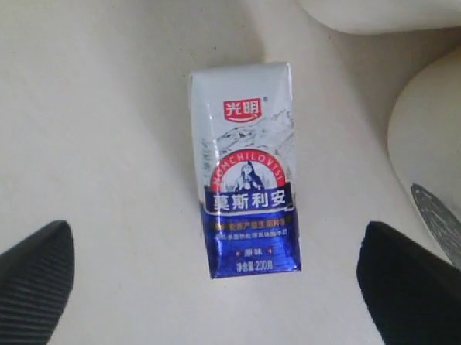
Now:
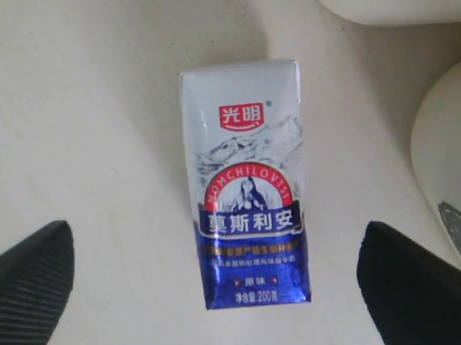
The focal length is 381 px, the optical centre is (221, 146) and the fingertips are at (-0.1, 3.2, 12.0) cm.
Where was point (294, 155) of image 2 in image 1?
[287, 143]
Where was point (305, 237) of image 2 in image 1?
[296, 214]
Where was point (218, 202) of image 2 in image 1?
[221, 183]
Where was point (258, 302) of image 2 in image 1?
[256, 270]
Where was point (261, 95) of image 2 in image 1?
[259, 92]
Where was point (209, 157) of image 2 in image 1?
[214, 145]
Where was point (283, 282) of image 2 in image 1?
[277, 253]
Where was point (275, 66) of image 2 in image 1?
[270, 68]
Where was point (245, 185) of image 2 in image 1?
[245, 169]
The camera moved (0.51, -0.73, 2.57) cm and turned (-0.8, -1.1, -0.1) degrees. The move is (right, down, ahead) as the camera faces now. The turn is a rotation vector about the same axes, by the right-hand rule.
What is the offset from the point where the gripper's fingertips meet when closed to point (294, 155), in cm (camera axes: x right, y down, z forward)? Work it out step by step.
Match in image 1: (287, 143)
Lens distortion: small
Without the rotation = (287, 143) rotated by (0.8, 1.1, 0.1) degrees = (295, 138)
Disparity in y = 138 − 155 = -17 px
Pixels from centre = 138 − 146 = -8 px
Depth = (focal length × move down − pixels from centre × move ahead) / disparity = (381 × (-0.73) − (-8) × 2.57) / (-17) = (-278.13 − (-20.56)) / (-17) = -257.57 / (-17) = 15.2 cm
Right of the camera = (x − centre x) × depth / focal length = (294 − 221) × 15.2 / 381 = 2.9 cm
Down from the camera = (y − centre y) × depth / focal length = (155 − 146) × 15.2 / 381 = 0.4 cm
Offset = (right, down, depth) − fingertips = (2.9, 0.4, 15.2) − (-0.1, 3.2, 12.0) = (3.0, -2.8, 3.2) cm
Between the fingers? no
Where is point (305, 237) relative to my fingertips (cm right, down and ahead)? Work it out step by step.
Match in image 1: (296, 214)
Lens distortion: small
Without the rotation = (296, 214) rotated by (0.8, 1.1, 0.1) degrees = (303, 209)
Disparity in y = 209 − 237 = -28 px
Pixels from centre = 209 − 146 = 63 px
Depth = (focal length × move down − pixels from centre × move ahead) / disparity = (381 × (-0.73) − 63 × 2.57) / (-28) = (-278.13 − 161.91) / (-28) = -440.04 / (-28) = 15.7 cm
Right of the camera = (x − centre x) × depth / focal length = (305 − 221) × 15.7 / 381 = 3.5 cm
Down from the camera = (y − centre y) × depth / focal length = (237 − 146) × 15.7 / 381 = 3.7 cm
Offset = (right, down, depth) − fingertips = (3.5, 3.7, 15.7) − (-0.1, 3.2, 12.0) = (3.6, 0.5, 3.7) cm
Between the fingers? no
